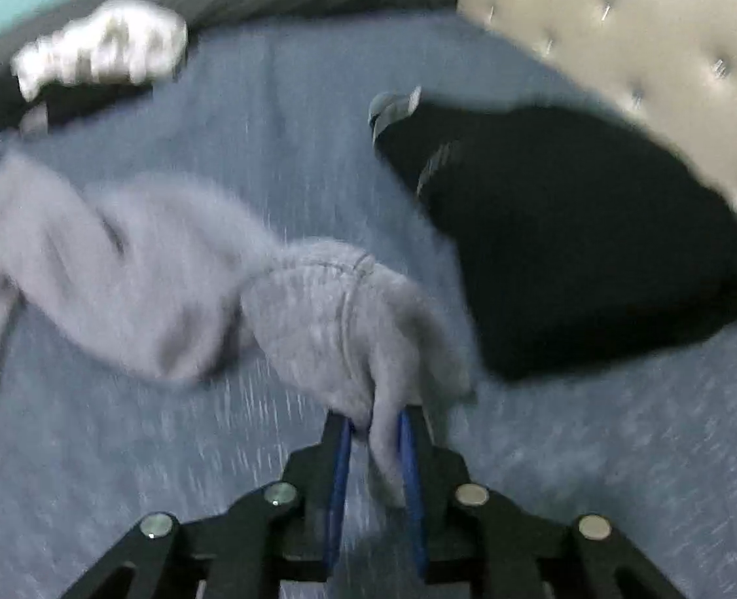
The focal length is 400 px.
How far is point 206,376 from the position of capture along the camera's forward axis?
201mm

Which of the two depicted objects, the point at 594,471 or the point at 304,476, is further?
the point at 594,471

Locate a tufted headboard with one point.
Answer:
(669,17)

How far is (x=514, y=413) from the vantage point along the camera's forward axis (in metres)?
0.182

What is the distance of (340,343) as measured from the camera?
0.445ft

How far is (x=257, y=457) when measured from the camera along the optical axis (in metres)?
0.173

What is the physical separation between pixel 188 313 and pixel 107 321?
2.34 inches

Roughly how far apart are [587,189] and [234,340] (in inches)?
8.40

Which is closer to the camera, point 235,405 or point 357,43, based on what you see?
point 235,405

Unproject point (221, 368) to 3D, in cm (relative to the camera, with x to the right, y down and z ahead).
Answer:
(-7.9, 3.7, 20.5)

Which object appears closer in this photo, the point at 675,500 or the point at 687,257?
the point at 675,500

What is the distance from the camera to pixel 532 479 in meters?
0.161

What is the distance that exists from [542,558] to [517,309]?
0.438 ft

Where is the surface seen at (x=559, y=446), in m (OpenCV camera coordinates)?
(0.093, 0.070, 0.170)

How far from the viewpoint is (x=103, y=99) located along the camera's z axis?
1.464ft

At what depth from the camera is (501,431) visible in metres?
0.177

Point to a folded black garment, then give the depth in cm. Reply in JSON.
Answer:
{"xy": [571, 239], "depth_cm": 18.1}

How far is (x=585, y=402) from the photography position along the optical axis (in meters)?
0.182

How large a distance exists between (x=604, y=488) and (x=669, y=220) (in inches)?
5.93
